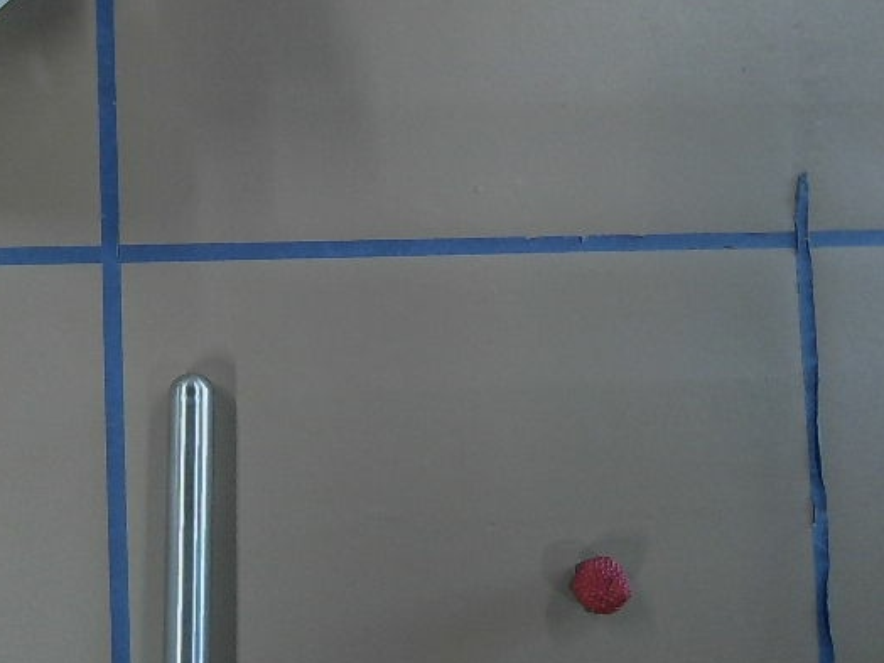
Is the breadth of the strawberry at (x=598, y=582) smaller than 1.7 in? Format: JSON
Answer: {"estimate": true}
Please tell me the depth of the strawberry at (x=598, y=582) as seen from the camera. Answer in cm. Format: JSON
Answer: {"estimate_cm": 41.9}
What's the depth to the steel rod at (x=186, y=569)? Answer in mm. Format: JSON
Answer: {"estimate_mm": 408}
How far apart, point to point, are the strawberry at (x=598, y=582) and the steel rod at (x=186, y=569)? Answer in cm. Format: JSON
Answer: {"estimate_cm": 21.8}
